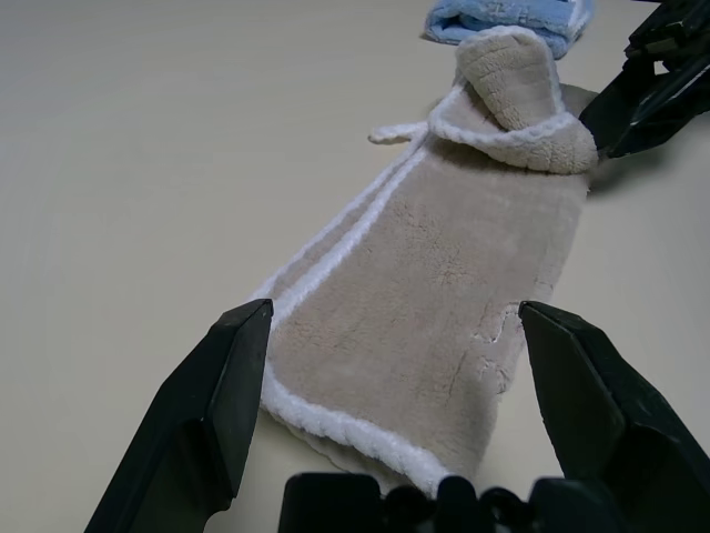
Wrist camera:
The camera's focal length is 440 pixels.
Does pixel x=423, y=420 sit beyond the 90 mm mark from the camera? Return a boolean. true
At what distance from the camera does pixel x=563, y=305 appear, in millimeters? Around 238 mm.
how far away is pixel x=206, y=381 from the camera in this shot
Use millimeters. 81 mm from the camera.
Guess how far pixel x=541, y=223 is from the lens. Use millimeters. It's roughly 281 mm from the lens.
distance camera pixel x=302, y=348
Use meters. 0.209 m or so.
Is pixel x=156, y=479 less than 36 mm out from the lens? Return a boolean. false
